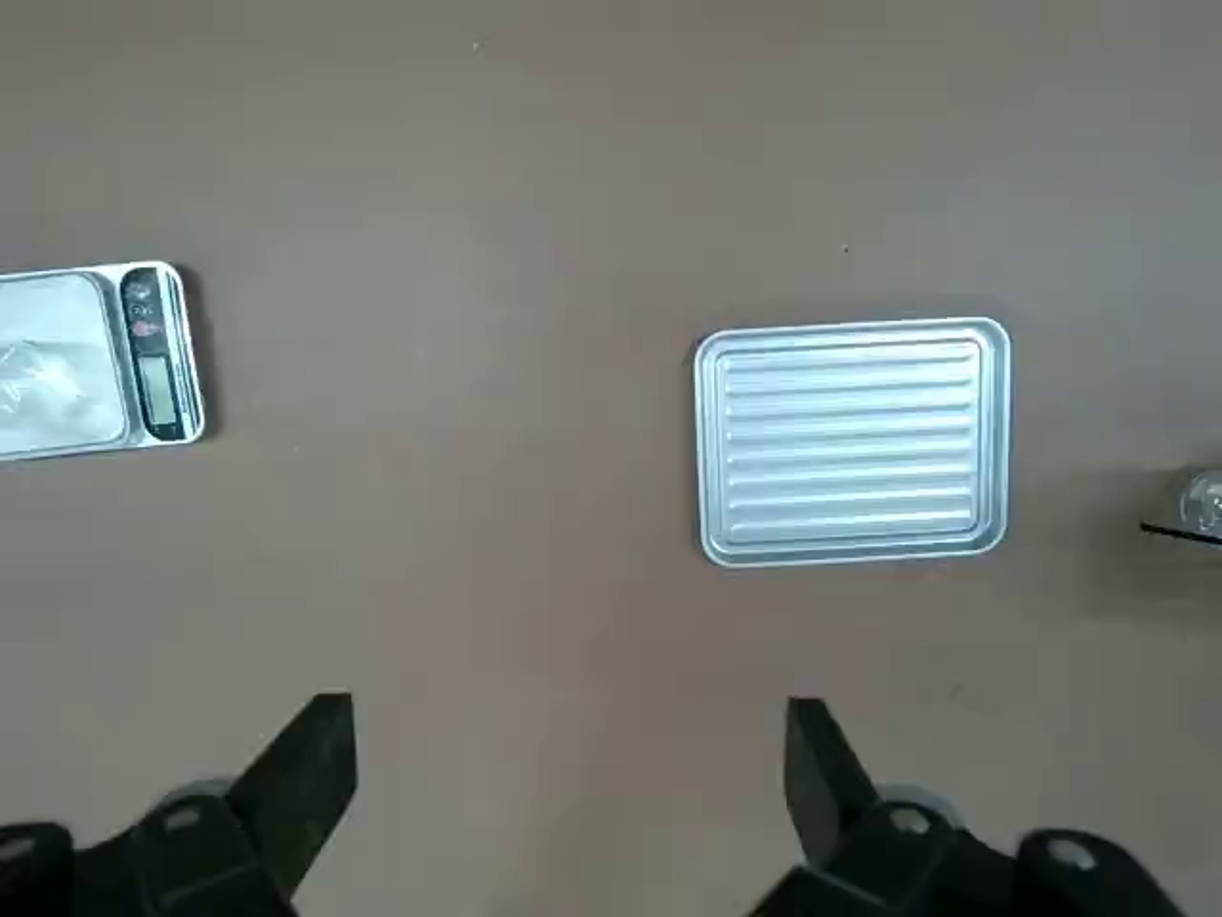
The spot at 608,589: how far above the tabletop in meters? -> 0.000 meters
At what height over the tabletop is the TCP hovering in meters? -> 0.474 meters
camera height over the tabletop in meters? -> 0.621 meters
